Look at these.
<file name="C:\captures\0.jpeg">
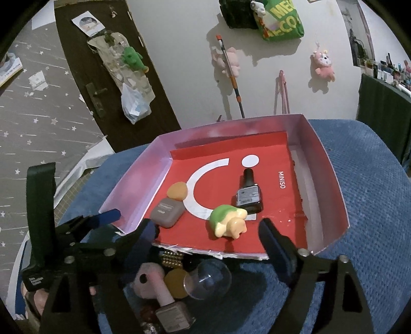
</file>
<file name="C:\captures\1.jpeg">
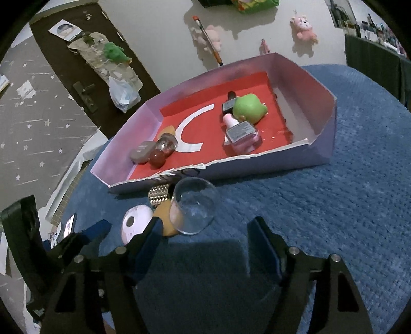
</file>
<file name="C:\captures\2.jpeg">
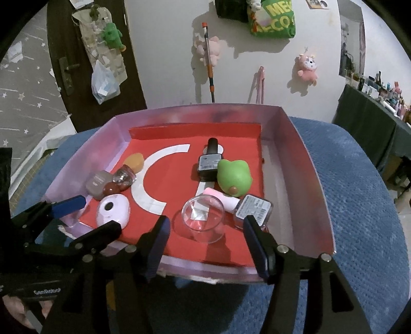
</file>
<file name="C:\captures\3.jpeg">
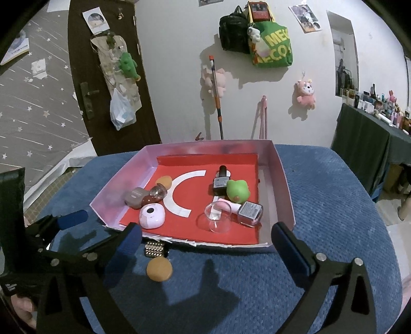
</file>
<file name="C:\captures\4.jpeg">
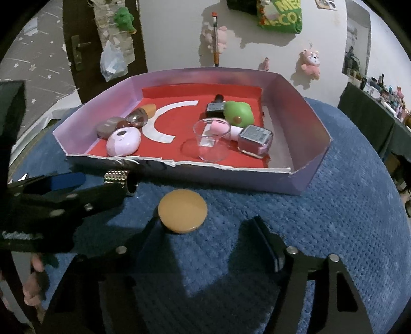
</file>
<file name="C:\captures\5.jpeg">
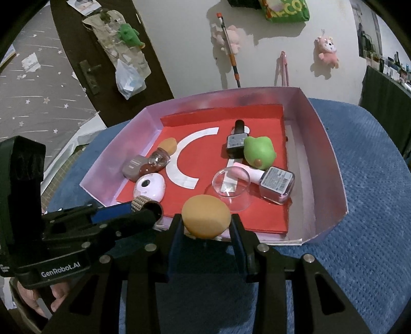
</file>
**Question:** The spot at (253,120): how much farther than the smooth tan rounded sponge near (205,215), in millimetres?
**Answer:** 153 mm

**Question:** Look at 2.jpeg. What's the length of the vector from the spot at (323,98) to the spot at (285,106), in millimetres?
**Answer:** 379 mm

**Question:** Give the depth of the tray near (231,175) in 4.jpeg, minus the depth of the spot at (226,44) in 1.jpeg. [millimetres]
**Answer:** -768 mm

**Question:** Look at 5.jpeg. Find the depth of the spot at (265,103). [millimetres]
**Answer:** 236 mm

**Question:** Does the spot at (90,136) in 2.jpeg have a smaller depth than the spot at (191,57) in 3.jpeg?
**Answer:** yes

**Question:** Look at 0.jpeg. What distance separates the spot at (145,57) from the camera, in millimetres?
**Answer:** 1025 mm

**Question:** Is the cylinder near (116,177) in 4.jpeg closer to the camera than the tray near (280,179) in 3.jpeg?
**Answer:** yes

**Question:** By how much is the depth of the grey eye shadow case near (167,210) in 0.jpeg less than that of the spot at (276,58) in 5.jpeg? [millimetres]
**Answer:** 608 mm

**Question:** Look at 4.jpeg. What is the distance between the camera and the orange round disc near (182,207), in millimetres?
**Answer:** 121 mm

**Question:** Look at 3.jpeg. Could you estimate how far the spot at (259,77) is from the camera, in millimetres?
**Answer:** 1034 mm

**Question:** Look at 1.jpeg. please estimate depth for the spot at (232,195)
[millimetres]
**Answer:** 149 mm

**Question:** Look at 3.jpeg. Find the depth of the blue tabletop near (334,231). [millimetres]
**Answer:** 184 mm

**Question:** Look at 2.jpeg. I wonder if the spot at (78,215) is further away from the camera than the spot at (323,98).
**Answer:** no

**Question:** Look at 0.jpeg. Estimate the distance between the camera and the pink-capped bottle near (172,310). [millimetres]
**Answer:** 117 mm

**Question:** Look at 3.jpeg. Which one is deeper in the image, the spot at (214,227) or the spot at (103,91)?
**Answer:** the spot at (103,91)

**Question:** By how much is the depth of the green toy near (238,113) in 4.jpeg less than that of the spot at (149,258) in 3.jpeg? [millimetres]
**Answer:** 33 mm

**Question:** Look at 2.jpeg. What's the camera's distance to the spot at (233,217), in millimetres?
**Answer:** 154 mm

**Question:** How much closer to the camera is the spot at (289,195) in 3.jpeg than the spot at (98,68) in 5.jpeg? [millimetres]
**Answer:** 446 mm

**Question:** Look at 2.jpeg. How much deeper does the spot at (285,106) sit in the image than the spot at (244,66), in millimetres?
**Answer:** 161 mm

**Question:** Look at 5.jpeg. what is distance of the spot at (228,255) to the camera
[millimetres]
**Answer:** 142 mm

